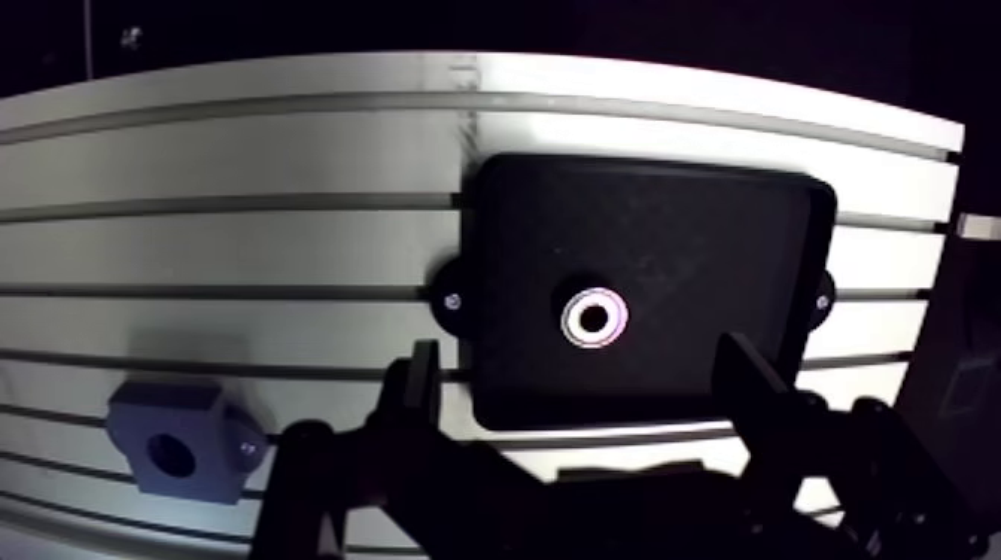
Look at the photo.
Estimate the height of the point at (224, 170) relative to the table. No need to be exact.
0 inches

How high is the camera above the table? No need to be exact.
11 inches

